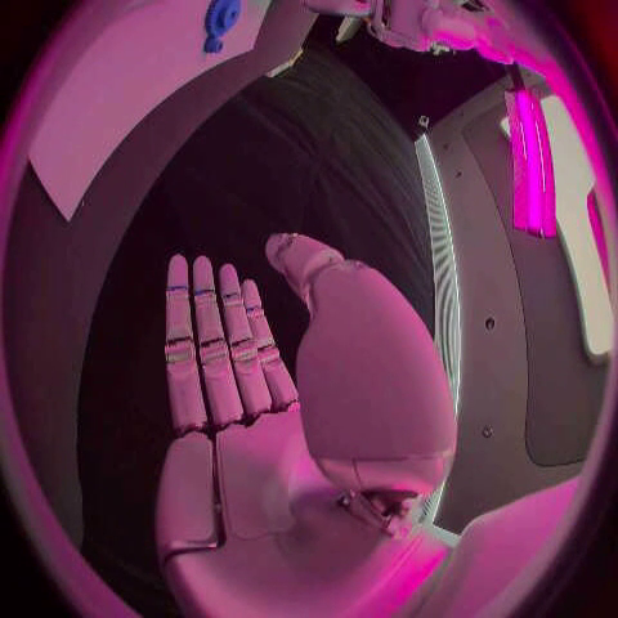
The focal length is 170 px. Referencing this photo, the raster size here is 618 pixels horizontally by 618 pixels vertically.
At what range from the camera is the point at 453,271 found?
4.452ft

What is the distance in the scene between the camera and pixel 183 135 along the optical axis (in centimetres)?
18.4

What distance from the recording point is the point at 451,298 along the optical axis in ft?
4.356
